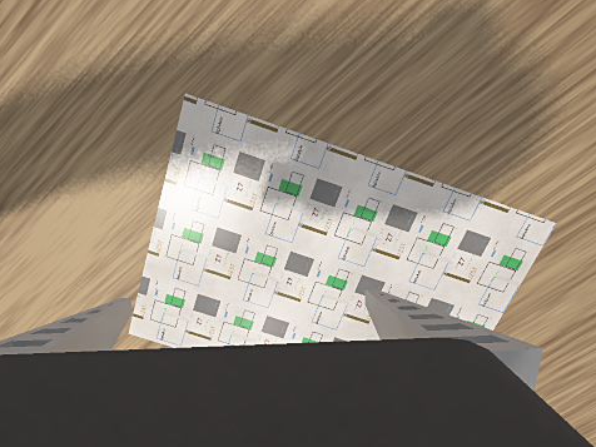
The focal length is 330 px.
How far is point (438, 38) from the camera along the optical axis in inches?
9.27

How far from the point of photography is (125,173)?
251 millimetres

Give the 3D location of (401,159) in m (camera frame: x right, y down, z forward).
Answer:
(0.076, -0.047, 0.254)

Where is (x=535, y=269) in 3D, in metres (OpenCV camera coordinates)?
(0.189, 0.038, 0.279)

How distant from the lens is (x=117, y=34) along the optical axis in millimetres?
228

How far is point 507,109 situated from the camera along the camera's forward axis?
0.248m

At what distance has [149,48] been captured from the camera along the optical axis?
23.1cm

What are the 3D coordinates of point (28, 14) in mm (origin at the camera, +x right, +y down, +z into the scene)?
(-187, -144, 223)

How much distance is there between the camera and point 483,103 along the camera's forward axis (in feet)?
0.809

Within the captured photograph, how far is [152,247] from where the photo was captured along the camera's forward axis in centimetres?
26.6

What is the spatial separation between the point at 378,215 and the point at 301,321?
110 millimetres

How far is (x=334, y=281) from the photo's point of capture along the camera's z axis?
0.908 ft

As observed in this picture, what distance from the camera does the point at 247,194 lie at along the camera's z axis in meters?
0.257
